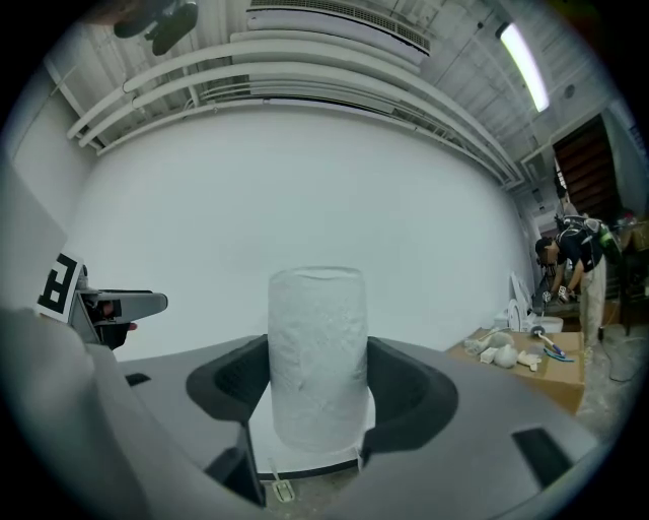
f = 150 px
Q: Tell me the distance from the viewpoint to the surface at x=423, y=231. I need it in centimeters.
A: 89 cm
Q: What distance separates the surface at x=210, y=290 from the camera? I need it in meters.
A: 0.57 m
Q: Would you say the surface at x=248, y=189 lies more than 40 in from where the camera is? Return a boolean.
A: false
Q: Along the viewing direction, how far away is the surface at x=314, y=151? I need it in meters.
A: 0.84 m
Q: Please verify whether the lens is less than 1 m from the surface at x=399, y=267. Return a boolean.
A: true
